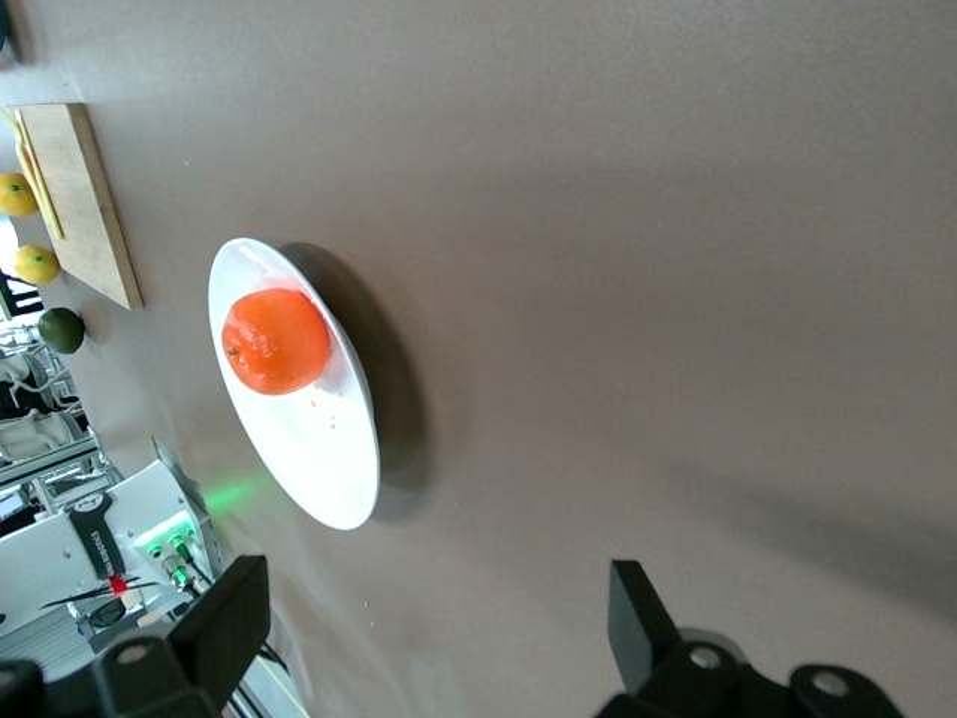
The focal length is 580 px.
Input: With the camera held level facing north, which way from centre lies the plate near (314, 440), west or east?
Output: west
Input: Compared with the left side of the image, does the right side show less or more of the plate near (314, 440)?
Output: less
